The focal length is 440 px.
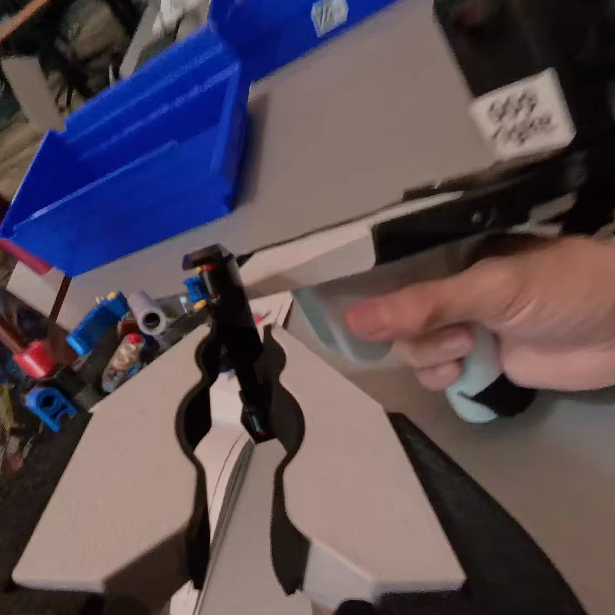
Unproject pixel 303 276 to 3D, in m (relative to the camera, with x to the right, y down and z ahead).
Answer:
(-0.003, -0.010, 0.171)

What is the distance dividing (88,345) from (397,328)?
0.117 m

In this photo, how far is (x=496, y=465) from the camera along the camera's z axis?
0.248 meters

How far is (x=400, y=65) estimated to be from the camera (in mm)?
512

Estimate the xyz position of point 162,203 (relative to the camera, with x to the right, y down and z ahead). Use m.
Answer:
(-0.157, -0.108, 0.472)

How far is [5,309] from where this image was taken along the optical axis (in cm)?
37.9

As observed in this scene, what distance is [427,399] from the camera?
0.933 feet

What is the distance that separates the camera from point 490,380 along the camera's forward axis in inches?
8.93

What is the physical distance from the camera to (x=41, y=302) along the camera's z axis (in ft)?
1.898

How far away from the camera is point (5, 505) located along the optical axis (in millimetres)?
64

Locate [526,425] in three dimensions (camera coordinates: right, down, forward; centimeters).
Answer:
(11.8, 6.7, 25.5)

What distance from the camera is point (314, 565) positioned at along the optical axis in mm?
64

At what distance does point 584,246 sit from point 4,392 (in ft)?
1.323

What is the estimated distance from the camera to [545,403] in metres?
0.258
